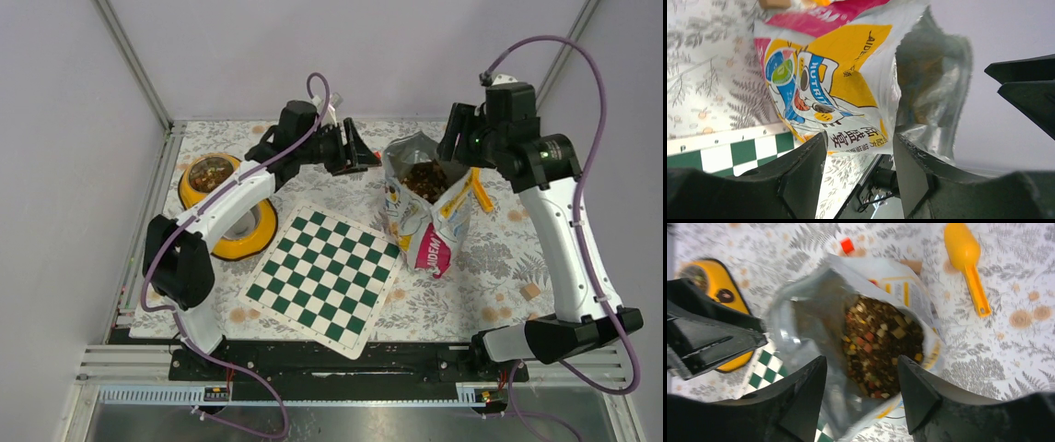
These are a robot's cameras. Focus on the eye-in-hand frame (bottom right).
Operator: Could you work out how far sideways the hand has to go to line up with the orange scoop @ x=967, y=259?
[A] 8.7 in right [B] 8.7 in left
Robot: A
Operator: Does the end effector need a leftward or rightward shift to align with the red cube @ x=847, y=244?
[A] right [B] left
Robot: B
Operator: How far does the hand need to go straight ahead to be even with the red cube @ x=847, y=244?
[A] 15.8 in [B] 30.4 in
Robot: A
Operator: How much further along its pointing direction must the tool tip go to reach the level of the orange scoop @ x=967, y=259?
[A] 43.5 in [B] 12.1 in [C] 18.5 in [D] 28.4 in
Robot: B
